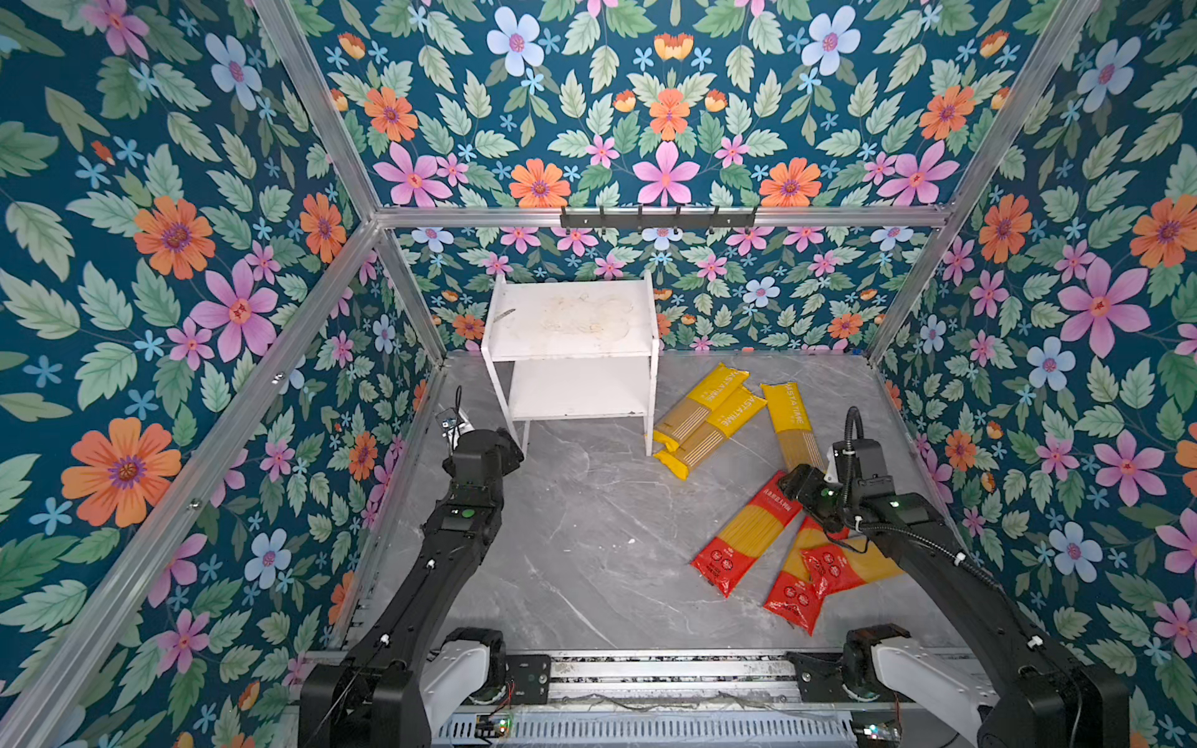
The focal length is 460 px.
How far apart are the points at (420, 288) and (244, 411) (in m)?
0.56
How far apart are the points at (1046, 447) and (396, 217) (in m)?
1.28
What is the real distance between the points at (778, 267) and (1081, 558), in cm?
75.2
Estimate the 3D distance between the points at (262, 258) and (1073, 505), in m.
1.32
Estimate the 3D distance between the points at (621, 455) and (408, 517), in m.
0.47
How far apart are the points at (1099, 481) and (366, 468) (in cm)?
129.8
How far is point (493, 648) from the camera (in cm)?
67.0
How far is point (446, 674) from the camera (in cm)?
55.2
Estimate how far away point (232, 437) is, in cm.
61.0
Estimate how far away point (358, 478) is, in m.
0.94
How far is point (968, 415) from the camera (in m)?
0.94
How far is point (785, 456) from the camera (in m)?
1.02
